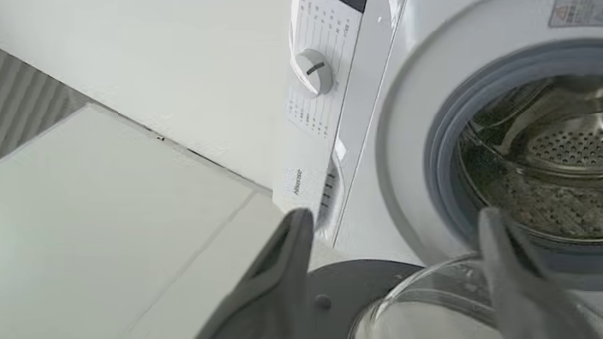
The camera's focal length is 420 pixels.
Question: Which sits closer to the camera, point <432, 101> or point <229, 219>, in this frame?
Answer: point <432, 101>

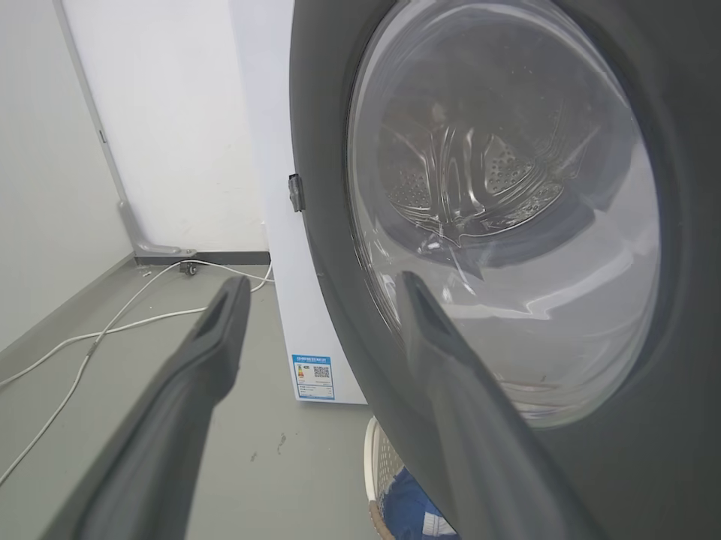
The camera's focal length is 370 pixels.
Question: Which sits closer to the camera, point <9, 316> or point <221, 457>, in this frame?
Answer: point <221, 457>

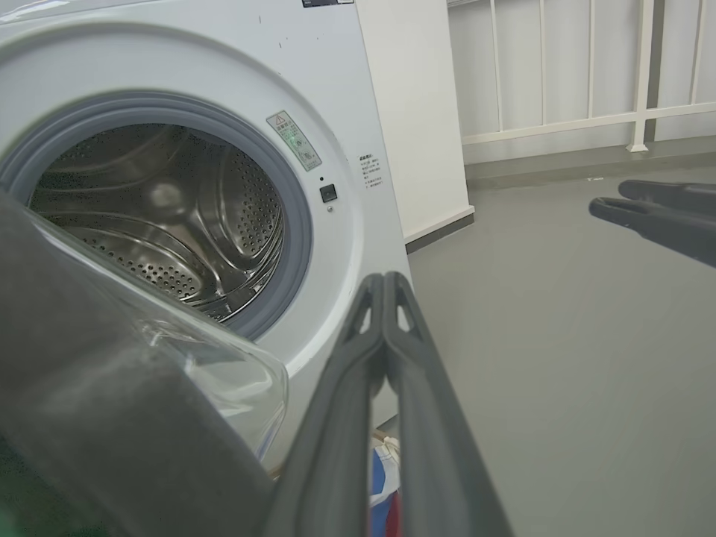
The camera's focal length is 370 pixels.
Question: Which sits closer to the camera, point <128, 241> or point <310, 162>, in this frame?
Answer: point <310, 162>

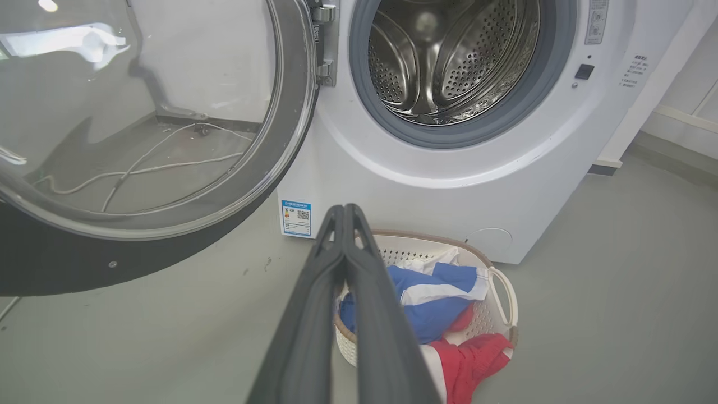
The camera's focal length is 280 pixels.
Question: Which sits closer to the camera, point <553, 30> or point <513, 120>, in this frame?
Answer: point <553, 30>

